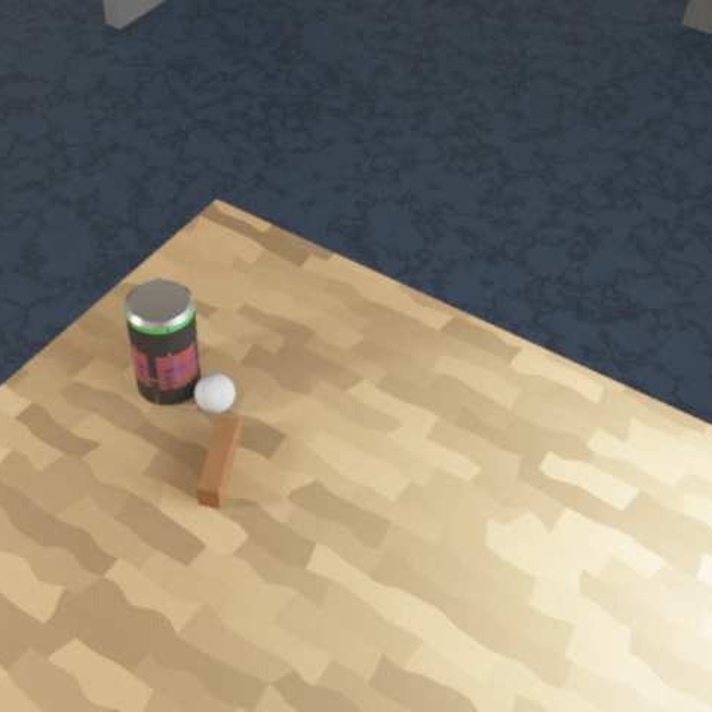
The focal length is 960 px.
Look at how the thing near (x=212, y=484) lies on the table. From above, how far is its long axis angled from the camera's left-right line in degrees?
82 deg
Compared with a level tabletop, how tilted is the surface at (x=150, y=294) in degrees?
0 deg
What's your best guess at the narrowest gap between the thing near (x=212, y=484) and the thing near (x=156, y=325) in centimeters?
5 cm
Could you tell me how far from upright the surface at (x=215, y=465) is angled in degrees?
89 deg
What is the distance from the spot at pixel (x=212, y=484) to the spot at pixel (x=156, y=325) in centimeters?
16 cm
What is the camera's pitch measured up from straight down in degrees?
42 deg
